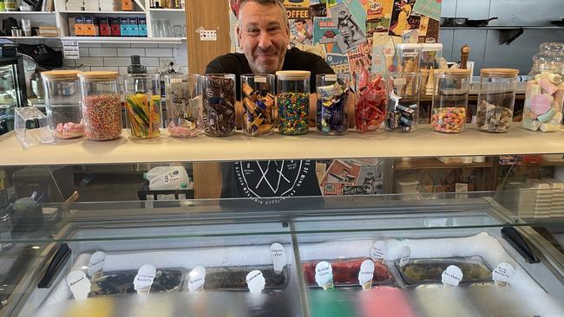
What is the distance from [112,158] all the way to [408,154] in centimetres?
73

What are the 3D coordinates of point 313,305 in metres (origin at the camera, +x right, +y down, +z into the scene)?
(0.08, 0.37, 1.10)

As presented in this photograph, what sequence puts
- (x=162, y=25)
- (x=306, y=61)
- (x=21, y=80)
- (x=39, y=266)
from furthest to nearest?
1. (x=162, y=25)
2. (x=21, y=80)
3. (x=306, y=61)
4. (x=39, y=266)

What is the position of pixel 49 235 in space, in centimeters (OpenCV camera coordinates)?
(-57, 19, 106)

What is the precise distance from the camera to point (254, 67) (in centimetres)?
182

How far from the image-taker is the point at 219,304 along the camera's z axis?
1.10m

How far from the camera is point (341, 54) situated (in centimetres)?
355

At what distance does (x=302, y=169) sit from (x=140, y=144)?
0.43 metres

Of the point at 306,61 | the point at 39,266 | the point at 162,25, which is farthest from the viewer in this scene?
the point at 162,25

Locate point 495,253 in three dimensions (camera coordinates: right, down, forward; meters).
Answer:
(0.61, 0.27, 1.26)

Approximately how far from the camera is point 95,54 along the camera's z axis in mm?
5113

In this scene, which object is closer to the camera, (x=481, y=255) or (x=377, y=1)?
(x=481, y=255)

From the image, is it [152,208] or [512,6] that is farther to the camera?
[512,6]

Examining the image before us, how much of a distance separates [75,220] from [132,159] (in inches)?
10.4

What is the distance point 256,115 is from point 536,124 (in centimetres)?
83

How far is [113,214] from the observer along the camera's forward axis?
115cm

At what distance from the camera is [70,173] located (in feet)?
3.59

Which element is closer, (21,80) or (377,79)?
(377,79)

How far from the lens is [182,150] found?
1107 millimetres

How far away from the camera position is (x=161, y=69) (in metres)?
4.92

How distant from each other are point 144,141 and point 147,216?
21 centimetres

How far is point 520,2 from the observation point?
193 inches

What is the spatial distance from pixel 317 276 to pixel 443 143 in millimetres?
497
